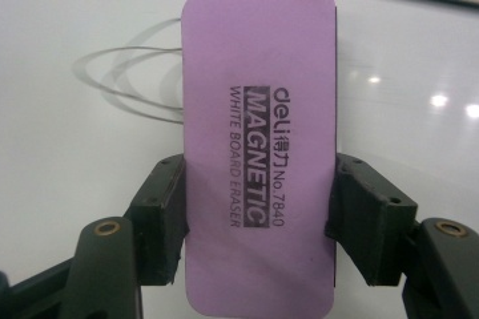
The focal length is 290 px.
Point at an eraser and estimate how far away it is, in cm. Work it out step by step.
Pixel: (258, 43)
Edges: (185, 159), (334, 159)
Span in pixels = 334 − 185 = 149 px
True span ≈ 4.7 cm
Depth = focal length × true span ÷ span in pixels = 290 × 4.7 ÷ 149 = 9.1 cm
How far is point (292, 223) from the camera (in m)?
0.094
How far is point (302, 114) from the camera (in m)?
0.089
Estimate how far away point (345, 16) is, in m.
0.126
